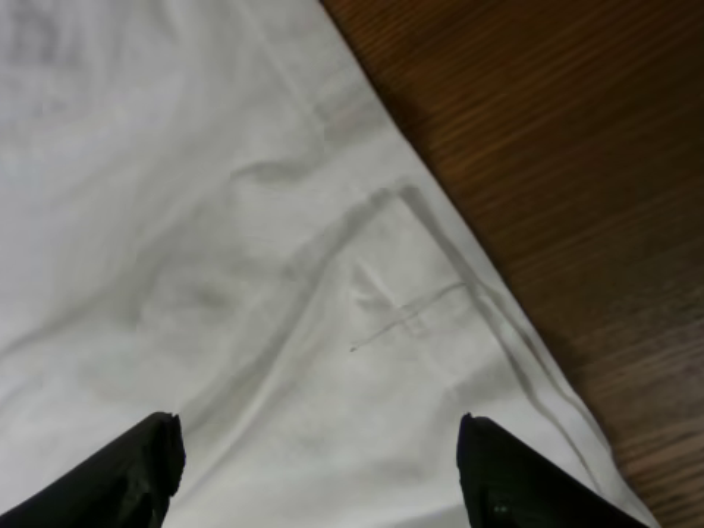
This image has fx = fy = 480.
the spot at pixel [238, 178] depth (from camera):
18.1 cm
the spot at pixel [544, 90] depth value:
16.6 cm
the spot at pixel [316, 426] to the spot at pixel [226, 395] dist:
3.9 cm
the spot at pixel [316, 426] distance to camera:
19.1 cm
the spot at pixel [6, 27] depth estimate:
18.4 cm
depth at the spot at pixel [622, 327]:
17.3 cm
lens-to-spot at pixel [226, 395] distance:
19.3 cm
